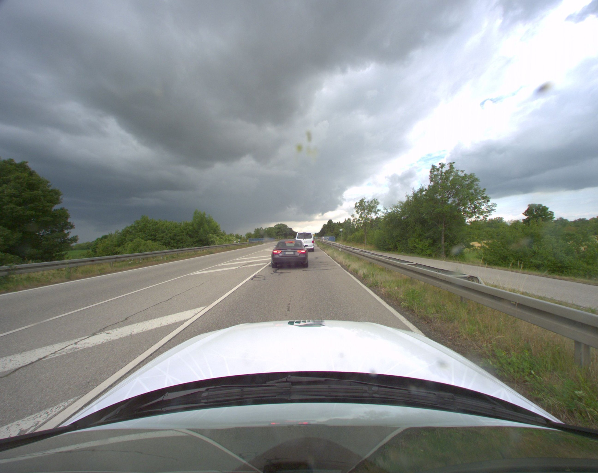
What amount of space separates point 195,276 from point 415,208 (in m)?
14.1

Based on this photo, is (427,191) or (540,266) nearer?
(540,266)

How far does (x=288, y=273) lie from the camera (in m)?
9.29

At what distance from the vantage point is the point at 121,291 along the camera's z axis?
6540mm

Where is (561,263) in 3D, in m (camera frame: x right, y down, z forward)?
(9.64, 1.05, 8.36)

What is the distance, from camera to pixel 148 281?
8.27 m

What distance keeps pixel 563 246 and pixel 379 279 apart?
7847mm

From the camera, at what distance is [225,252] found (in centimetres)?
2388

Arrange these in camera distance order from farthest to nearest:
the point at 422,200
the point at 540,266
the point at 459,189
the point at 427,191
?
1. the point at 422,200
2. the point at 427,191
3. the point at 459,189
4. the point at 540,266

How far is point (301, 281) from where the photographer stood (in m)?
7.60

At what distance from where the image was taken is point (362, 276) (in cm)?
782

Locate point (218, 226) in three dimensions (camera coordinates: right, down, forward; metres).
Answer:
(-14.10, -1.40, 37.03)

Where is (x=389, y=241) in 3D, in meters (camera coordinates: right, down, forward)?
(8.09, 0.62, 20.97)

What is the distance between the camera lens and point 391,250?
2163 cm

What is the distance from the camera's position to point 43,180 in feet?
57.3

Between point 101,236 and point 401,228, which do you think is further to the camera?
point 101,236

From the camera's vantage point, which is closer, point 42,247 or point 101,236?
point 42,247

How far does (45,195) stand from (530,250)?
29.6m

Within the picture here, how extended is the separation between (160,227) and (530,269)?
30.3 meters

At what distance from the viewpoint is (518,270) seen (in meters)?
8.69

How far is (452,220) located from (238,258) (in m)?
14.7

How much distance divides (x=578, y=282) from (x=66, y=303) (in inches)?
546

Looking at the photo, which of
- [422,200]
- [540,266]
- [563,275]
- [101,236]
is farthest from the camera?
[101,236]
